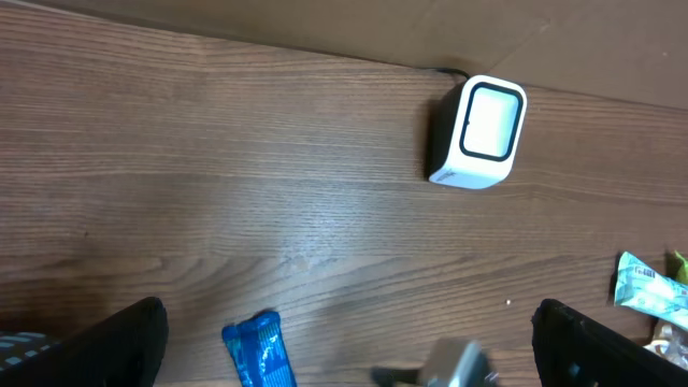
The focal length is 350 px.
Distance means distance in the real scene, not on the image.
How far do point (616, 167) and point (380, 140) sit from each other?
0.412 meters

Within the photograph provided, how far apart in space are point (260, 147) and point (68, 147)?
19.2 cm

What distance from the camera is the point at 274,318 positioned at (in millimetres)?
375

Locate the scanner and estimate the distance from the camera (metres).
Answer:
[478, 132], 0.403 metres

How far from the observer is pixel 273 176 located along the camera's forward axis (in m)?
0.405

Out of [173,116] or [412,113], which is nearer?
[173,116]

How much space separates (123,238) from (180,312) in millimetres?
95

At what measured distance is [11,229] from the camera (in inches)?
12.91

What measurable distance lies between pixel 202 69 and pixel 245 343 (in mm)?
307

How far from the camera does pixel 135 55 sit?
38.3 cm

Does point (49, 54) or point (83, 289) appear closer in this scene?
point (83, 289)

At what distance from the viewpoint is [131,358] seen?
80 mm

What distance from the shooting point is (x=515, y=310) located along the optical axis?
1.531ft

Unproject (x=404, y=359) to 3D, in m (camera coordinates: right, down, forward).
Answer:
(0.069, 0.197, 0.414)

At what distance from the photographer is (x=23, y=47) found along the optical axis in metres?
0.354

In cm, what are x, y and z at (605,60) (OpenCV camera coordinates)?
(35.3, -18.2, 47.0)

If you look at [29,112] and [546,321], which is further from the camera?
[29,112]

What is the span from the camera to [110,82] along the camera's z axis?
0.372 m
